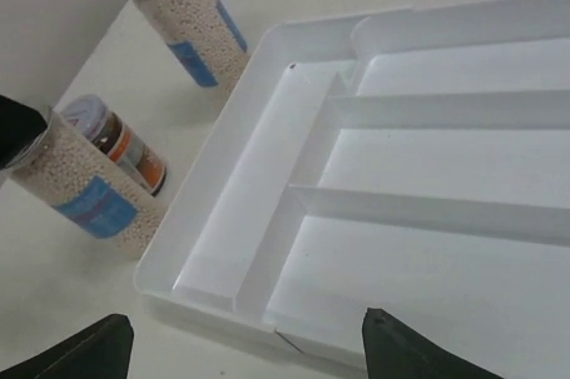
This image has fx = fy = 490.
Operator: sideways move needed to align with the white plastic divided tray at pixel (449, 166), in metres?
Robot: 0.130 metres to the right
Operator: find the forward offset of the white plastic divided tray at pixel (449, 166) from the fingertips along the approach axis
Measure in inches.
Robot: ~6.9 inches
